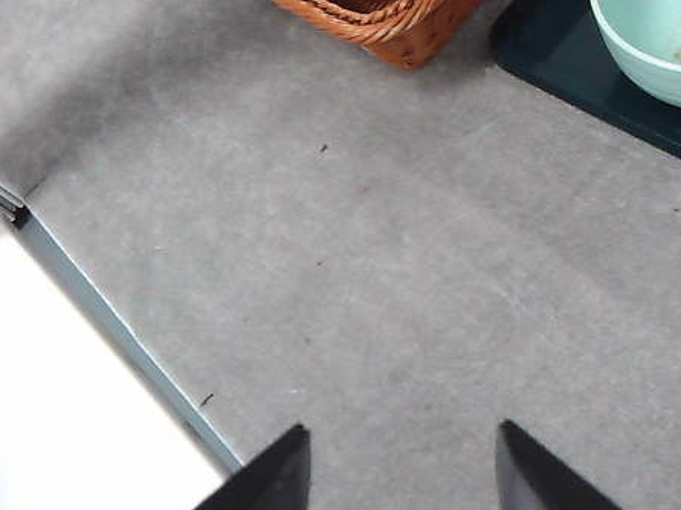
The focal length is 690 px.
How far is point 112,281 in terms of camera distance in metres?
0.425

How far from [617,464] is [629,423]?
0.018 meters

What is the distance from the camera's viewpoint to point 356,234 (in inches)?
14.71

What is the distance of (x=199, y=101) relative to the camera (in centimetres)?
47.2

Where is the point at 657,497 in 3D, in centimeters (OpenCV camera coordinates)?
(12.5, 9.6, 26.1)

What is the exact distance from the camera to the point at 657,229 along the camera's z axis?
31.1 cm

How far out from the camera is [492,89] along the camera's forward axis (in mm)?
386

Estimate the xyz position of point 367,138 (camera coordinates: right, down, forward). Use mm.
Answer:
(16, -68, 404)

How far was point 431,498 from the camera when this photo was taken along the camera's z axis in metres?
0.294

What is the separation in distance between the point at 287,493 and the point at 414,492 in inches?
8.30

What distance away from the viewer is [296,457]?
0.108 metres

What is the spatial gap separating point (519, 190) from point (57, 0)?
17.28 inches

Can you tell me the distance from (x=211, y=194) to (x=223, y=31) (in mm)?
137

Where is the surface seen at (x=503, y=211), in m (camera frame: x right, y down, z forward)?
(0.083, -0.022, 0.346)

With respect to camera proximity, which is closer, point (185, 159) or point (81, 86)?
point (185, 159)

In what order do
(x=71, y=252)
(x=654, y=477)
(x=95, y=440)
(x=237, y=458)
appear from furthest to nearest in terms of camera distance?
(x=71, y=252) → (x=95, y=440) → (x=237, y=458) → (x=654, y=477)

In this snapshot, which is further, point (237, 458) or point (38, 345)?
point (38, 345)

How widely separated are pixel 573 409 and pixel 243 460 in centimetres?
15.9

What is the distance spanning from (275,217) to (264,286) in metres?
0.044

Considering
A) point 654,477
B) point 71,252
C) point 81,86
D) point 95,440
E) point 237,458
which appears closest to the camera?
point 654,477

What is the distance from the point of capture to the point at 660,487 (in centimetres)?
26.2

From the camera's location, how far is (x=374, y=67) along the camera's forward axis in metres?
0.427

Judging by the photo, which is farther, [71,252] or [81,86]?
[81,86]
